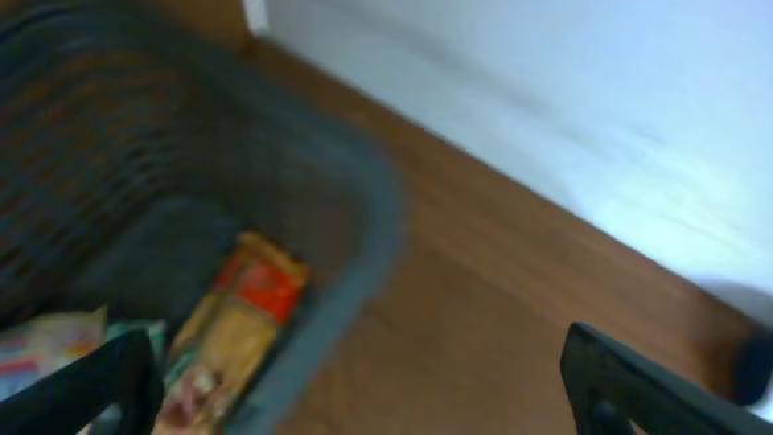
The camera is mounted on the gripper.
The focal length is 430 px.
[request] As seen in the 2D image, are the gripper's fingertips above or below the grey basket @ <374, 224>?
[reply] Below
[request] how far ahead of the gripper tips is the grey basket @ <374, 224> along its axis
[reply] About 14.4 cm
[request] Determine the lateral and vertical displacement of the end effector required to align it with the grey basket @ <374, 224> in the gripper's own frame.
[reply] 0.7 cm right, 5.0 cm down
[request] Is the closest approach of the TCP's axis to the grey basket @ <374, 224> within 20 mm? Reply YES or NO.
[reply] NO
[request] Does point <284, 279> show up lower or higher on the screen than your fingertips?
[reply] Higher
